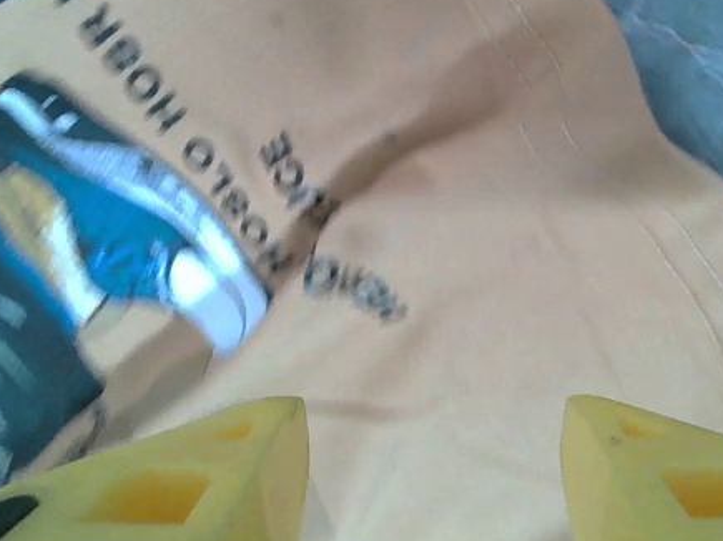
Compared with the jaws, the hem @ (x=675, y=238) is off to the right.
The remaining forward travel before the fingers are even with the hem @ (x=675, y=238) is 4.2cm.
